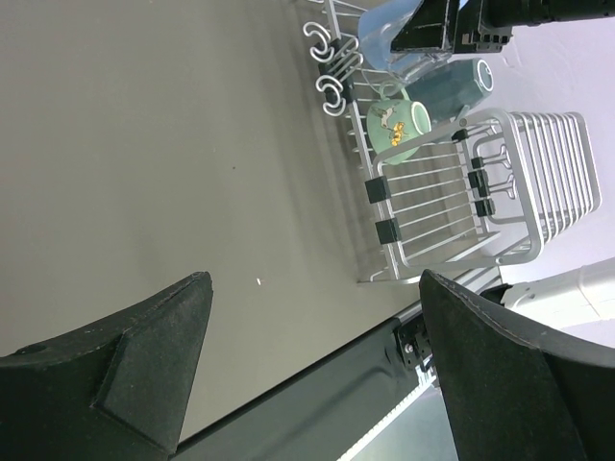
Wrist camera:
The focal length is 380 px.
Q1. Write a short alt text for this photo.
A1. Robot gripper view of cups in a wire rack

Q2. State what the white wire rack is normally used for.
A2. Holding and drying dishes

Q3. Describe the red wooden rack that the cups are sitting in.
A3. The rack holding the cups is not red wood; it is made of white wire.

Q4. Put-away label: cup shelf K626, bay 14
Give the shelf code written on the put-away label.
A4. The shelf code on the label is K626.

Q5. Of the teal mug located at [461, 86] and point [268, 400], which is a longer way from the camera? Reply in plain English.
A5. I'd go with the teal mug located at [461, 86].

